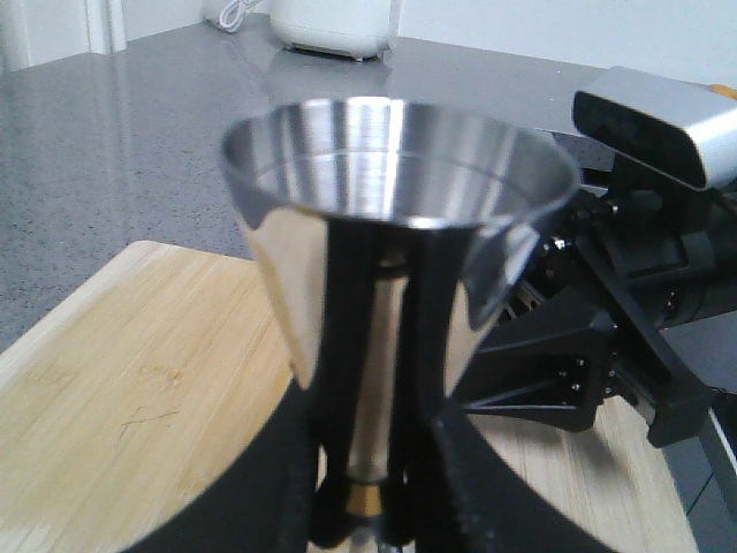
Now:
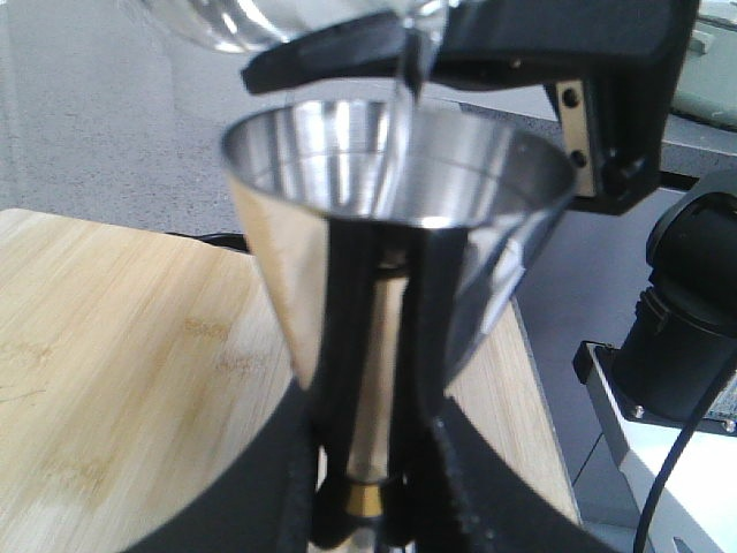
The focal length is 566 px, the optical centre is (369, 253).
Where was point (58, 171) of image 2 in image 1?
[177, 204]
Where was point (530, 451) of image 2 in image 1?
[656, 499]
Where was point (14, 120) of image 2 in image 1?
[137, 157]
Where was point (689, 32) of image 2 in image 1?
moved
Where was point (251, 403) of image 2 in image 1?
hidden
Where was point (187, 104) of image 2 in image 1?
hidden
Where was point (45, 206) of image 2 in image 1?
[168, 237]
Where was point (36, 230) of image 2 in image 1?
[164, 261]
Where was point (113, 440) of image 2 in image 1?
hidden
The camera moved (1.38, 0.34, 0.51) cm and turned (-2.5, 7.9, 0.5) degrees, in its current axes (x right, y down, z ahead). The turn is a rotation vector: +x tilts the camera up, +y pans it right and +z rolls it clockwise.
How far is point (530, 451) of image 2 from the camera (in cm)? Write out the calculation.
Same point in image 1: (656, 499)
Lens distortion: small
Without the rotation = (656, 499) rotated by (2.5, -7.9, -0.5) degrees = (562, 455)
Disparity in x = 562 - 530 = 32 px
Pixels from centre = 562 - 369 = 193 px
Depth = (focal length · move right - pixels from centre · move ahead) / disparity = (566 · 1.38 - 193 · 0.51) / 32 = (781.08 - 98.43) / 32 = 682.65 / 32 = 21.3 cm
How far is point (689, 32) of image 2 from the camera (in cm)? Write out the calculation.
Same point in image 1: it moved, so can't triangulate
Depth by eye ≈ 10.9 cm
